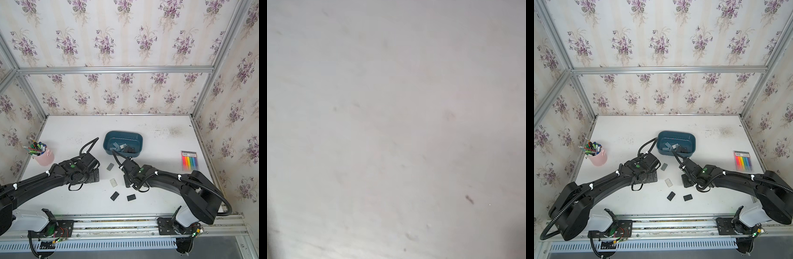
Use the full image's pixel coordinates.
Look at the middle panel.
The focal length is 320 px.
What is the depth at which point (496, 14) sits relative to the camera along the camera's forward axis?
0.114 meters

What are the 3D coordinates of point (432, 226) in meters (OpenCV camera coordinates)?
(0.014, 0.034, 0.117)

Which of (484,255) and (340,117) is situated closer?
(484,255)

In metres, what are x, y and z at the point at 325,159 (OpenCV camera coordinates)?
(-0.026, 0.012, 0.131)

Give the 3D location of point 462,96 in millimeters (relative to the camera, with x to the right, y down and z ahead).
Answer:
(25, -11, 116)

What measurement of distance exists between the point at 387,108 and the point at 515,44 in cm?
5.2

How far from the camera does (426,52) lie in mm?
121

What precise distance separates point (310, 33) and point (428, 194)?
0.236ft

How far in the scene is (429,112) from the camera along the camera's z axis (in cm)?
11.9

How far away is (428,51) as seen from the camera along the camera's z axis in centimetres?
12.1

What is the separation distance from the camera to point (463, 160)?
0.114 m

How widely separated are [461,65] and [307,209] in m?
0.078

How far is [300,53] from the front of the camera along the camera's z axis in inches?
5.39

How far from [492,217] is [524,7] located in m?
0.071

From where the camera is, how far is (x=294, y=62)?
0.451 feet

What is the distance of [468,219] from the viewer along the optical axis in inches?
4.43

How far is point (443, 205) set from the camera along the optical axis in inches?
4.55

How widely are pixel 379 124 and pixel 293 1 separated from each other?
54mm

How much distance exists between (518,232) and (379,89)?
7.2 cm
